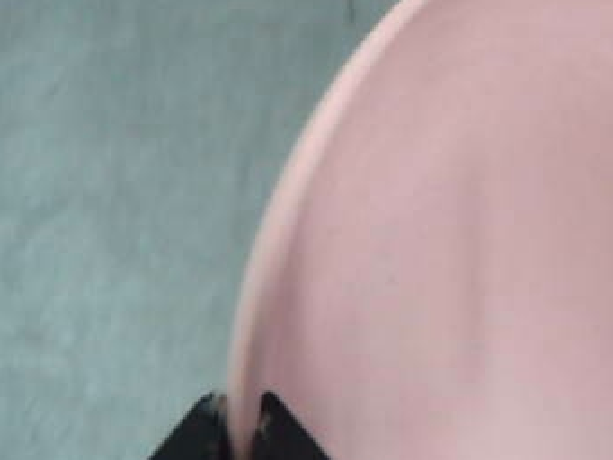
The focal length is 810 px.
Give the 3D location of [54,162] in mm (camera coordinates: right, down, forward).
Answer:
(-153, -41, 486)

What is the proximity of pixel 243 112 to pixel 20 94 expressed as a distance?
0.540ft

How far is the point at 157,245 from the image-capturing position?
0.446m

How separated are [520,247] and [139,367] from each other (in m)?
0.292

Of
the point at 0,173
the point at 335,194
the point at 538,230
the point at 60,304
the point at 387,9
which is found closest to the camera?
the point at 335,194

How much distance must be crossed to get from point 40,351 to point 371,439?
0.352 m

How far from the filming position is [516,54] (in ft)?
0.615

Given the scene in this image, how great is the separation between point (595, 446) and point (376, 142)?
9.4 cm

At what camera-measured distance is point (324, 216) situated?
160 mm

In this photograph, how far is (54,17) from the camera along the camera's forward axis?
503mm

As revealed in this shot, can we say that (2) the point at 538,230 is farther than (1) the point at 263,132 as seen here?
No

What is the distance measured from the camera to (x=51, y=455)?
0.455m

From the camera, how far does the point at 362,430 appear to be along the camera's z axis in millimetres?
161

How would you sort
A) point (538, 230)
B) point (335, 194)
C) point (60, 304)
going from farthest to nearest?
point (60, 304)
point (538, 230)
point (335, 194)

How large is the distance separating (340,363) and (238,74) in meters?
0.304

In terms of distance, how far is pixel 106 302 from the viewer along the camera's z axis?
1.490 ft

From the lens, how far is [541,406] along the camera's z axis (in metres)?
0.193

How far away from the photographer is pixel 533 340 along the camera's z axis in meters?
0.194

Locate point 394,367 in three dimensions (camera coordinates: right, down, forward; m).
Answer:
(0.018, 0.028, 0.169)

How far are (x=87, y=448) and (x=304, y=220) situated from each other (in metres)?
0.336

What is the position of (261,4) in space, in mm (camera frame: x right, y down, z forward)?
(-24, -122, 440)

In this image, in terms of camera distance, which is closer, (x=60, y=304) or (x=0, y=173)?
(x=60, y=304)

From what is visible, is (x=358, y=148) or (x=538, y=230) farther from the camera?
(x=538, y=230)
